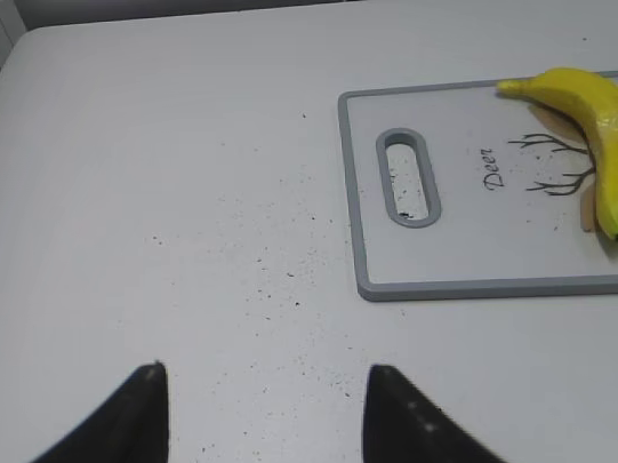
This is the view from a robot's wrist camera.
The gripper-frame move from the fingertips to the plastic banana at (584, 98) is 25.0 cm right, 3.4 cm up and 35.4 cm forward.
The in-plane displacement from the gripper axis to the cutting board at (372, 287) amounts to 7.6 cm right and 8.1 cm down.
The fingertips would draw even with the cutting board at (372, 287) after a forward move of 25.0 cm.
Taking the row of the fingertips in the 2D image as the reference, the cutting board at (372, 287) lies above it.
